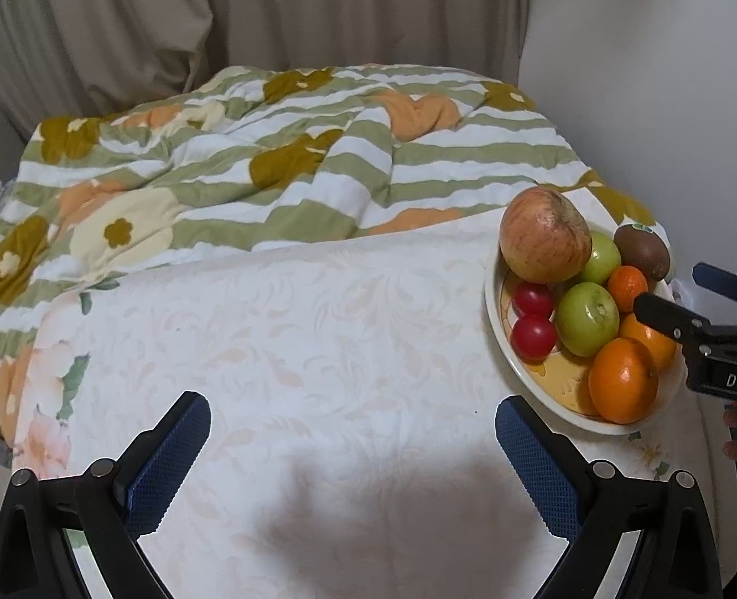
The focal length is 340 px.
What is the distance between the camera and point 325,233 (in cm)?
48.5

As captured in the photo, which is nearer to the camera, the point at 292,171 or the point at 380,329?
the point at 380,329

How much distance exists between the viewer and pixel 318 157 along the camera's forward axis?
612 millimetres

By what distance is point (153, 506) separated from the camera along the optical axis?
62 millimetres

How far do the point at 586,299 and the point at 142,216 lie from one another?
724 mm

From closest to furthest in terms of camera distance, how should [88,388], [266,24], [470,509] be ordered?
[470,509], [88,388], [266,24]

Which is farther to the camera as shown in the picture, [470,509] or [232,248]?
[232,248]

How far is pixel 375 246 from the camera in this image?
297 millimetres

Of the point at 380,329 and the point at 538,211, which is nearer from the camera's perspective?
the point at 538,211

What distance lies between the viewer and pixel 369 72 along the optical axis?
921 mm

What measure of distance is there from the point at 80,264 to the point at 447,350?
2.349ft

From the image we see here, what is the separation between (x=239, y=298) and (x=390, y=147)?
538 millimetres

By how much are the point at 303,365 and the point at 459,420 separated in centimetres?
11.5

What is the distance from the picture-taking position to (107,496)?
0.050 metres

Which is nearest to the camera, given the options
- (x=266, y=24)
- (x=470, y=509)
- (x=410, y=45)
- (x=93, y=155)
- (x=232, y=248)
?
(x=470, y=509)

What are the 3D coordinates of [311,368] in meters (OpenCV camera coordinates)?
(-0.040, 0.049, 0.235)

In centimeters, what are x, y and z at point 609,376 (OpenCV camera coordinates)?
(15.0, 4.8, 16.9)

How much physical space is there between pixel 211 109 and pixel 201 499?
969mm

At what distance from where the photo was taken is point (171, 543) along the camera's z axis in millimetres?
159

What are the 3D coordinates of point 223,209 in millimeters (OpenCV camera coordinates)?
(-273, -172, 590)

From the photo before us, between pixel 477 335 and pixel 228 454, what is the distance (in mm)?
199

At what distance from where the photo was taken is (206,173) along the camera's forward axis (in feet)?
2.077

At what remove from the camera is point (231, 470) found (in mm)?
194
